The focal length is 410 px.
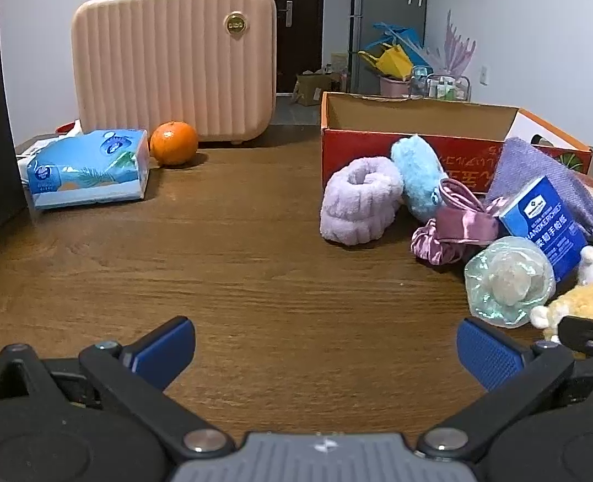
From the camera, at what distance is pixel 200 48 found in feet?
1.637

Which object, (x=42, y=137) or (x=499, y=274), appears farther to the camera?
(x=42, y=137)

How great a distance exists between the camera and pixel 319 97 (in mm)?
3989

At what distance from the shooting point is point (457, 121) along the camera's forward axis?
59.6cm

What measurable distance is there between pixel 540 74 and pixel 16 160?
1559 mm

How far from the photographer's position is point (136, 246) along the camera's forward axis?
0.347m

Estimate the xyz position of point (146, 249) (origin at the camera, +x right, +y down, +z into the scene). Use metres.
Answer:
(-0.130, 0.008, 0.342)

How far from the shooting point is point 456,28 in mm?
2041

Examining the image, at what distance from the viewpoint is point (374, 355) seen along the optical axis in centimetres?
23.8

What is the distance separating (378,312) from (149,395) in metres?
0.215

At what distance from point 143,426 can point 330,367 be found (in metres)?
0.175

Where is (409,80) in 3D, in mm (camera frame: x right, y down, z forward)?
(650, -937, 2218)

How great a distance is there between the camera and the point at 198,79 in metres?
0.521

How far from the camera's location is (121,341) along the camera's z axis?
0.807 feet

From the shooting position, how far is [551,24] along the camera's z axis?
1.101 m

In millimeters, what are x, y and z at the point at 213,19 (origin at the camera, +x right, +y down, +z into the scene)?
(-115, -288, 480)

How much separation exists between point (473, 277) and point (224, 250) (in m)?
0.197

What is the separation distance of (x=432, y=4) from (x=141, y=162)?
2.799 m

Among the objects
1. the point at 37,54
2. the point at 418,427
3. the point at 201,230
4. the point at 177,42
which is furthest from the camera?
the point at 37,54

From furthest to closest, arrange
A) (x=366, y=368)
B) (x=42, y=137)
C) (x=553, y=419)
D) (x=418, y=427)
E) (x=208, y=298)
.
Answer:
(x=42, y=137), (x=208, y=298), (x=366, y=368), (x=418, y=427), (x=553, y=419)

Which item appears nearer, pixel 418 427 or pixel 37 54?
pixel 418 427

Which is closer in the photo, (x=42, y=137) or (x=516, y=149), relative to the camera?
(x=516, y=149)

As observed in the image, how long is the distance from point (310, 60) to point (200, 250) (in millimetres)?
4651
